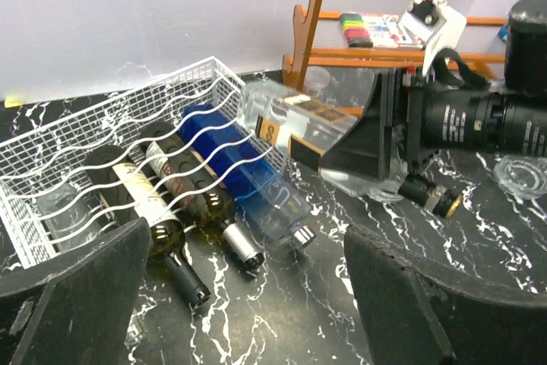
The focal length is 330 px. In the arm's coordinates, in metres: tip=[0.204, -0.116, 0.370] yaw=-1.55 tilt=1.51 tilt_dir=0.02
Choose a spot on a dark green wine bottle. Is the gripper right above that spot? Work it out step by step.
Dark green wine bottle: at (131, 192)
Where the gripper would land: (227, 356)
Gap right in the image ≈ -0.148 m
Gap up in the image ≈ 0.198 m
Image right, in the arm's axes = (cos(yaw), sin(yaw)) = (cos(-1.55), sin(-1.55)) = (0.021, -1.000)
Image up, in the arm's axes = (-sin(yaw), cos(yaw)) = (1.000, 0.021)
Move = gap right × image right + gap up × image up = -0.148 × (0.021, -1.000) + 0.198 × (1.000, 0.021) = (0.195, 0.152) m
New position = tip + move = (0.204, -0.116) + (0.195, 0.152) = (0.399, 0.036) m
Length of the move = √(0.195² + 0.152²) = 0.247 m
Lined up (within 0.02 m)? 0.247 ≥ 0.02, so no
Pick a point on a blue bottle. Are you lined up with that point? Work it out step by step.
Blue bottle: at (275, 207)
Where the gripper would land: (227, 356)
Gap right in the image ≈ 0.061 m
Gap up in the image ≈ 0.186 m
Image right, in the arm's axes = (cos(yaw), sin(yaw)) = (cos(-1.55), sin(-1.55)) = (0.021, -1.000)
Image up, in the arm's axes = (-sin(yaw), cos(yaw)) = (1.000, 0.021)
Move = gap right × image right + gap up × image up = 0.061 × (0.021, -1.000) + 0.186 × (1.000, 0.021) = (0.187, -0.057) m
New position = tip + move = (0.204, -0.116) + (0.187, -0.057) = (0.391, -0.173) m
Length of the move = √(0.187² + (-0.057)²) = 0.195 m
Lined up (within 0.02 m)? 0.195 ≥ 0.02, so no
